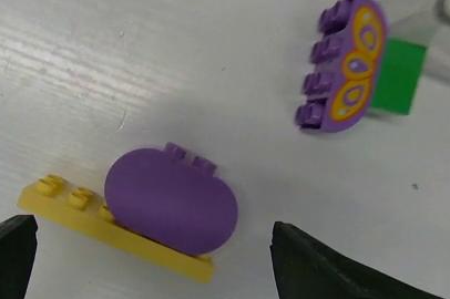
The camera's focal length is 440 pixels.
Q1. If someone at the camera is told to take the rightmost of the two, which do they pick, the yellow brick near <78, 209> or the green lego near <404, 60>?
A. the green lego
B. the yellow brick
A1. A

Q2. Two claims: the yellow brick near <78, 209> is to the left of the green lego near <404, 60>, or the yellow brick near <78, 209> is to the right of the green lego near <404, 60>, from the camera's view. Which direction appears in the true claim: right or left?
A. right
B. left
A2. B

